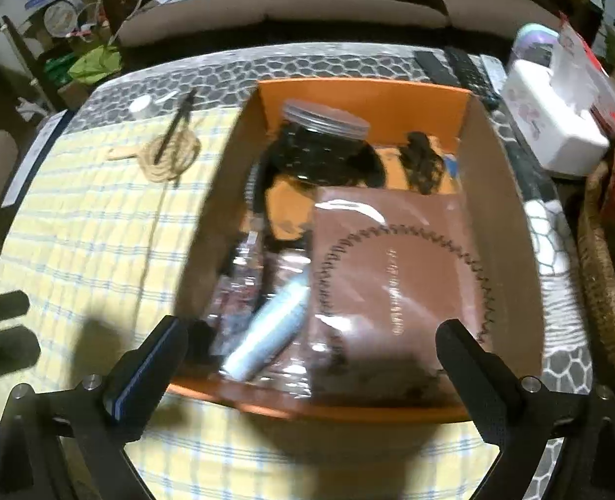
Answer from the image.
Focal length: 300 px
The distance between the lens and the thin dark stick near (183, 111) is 387mm.
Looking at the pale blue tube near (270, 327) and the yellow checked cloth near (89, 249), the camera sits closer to the pale blue tube.
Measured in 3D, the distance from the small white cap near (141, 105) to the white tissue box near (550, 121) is 603mm.
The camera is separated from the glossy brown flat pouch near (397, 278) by 217mm.
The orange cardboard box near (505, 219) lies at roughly 216mm from the camera.
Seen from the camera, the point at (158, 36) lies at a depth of 786mm.
